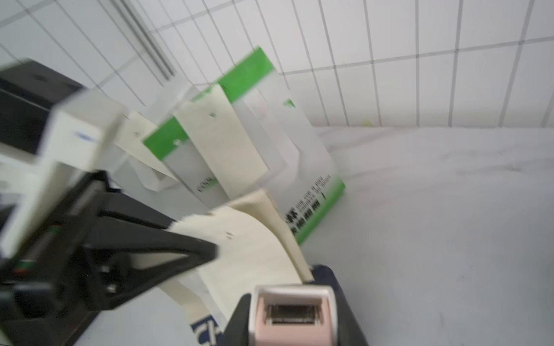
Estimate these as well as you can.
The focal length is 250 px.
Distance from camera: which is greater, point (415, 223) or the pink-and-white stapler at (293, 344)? That's point (415, 223).
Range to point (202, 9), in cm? That's 55.9 cm.
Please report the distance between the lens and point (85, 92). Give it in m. The depth is 0.136 m.
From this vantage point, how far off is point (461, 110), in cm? Point (461, 110) sits about 43.6 cm away.
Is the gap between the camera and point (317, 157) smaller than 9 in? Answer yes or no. No
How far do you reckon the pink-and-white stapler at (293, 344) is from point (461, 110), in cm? It's about 52.4 cm.
